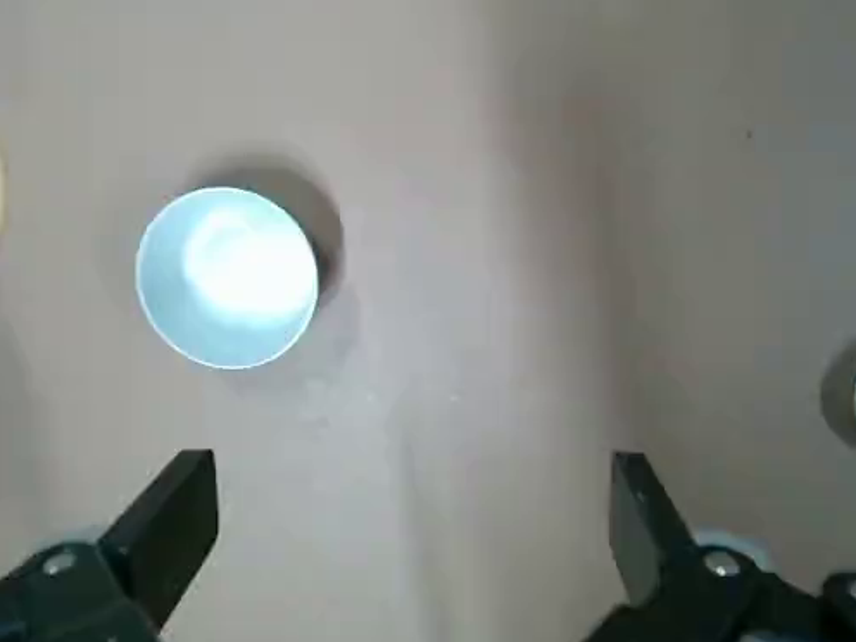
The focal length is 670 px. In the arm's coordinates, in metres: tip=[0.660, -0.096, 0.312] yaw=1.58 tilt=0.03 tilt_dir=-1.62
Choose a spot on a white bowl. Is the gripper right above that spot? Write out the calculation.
White bowl: pixel (225, 276)
Spot straight below the gripper: (464, 261)
Offset right in the image ≈ -0.167 m
Offset up in the image ≈ -0.011 m
Image right, in the arm's axes = (cos(yaw), sin(yaw)) = (cos(1.58), sin(1.58)) = (-0.009, 1.000)
Image up, in the arm's axes = (-sin(yaw), cos(yaw)) = (-1.000, -0.009)
Move = offset right × image right + offset up × image up = -0.167 × (-0.009, 1.000) + (-0.011) × (-1.000, -0.009) = (0.013, -0.167) m
Goal = tip + move = (0.660, -0.096) + (0.013, -0.167) = (0.673, -0.263) m
Length of the move = √(0.013² + (-0.167)²) = 0.168 m
Lined up (within 0.02 m)? 0.168 ≥ 0.02, so no
